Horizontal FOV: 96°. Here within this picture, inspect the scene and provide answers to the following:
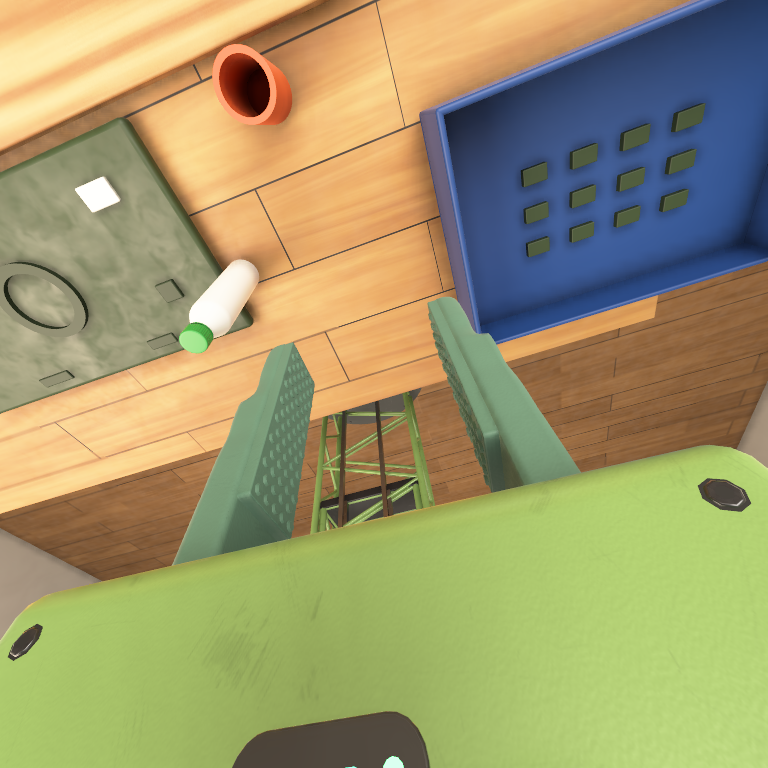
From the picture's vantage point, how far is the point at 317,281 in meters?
0.57

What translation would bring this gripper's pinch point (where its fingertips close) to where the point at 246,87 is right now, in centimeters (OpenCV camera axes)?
(-16.0, -33.9, 27.3)

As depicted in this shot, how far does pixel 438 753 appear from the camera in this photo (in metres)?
0.03

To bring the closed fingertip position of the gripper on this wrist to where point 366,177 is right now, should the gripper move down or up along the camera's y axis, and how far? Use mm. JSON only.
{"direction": "up", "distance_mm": 271}

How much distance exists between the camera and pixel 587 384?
5.657ft

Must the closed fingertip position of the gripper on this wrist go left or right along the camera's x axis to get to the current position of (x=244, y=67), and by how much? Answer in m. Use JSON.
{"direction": "left", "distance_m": 0.146}

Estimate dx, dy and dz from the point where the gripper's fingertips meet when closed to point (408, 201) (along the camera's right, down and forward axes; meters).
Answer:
(0.043, -0.249, 0.363)

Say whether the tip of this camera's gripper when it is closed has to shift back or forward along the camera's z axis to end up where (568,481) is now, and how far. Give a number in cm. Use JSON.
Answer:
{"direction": "back", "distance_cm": 9.9}

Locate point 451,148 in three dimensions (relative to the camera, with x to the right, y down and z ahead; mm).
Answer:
(91, -319, 465)

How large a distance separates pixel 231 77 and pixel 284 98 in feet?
0.18

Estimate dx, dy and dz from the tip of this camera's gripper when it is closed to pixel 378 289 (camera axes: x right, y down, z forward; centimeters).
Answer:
(-0.2, -14.0, 44.0)

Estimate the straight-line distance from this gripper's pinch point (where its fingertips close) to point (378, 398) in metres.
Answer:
0.59

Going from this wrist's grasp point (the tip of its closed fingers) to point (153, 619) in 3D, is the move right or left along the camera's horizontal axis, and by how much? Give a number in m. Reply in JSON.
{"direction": "left", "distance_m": 0.024}

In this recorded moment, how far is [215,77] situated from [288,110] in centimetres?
11.0

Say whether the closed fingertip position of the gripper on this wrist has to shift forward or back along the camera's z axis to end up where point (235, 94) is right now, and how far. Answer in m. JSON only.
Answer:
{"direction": "forward", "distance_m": 0.234}

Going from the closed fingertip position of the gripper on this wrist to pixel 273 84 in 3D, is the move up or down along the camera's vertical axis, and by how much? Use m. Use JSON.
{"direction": "up", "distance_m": 0.274}

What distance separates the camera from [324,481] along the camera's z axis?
2034 mm

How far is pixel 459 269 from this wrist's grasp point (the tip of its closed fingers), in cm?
39.4

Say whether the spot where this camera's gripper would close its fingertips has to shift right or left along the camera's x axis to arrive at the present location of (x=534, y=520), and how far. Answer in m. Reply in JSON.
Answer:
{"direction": "right", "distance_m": 0.026}

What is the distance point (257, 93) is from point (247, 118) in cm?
11.0
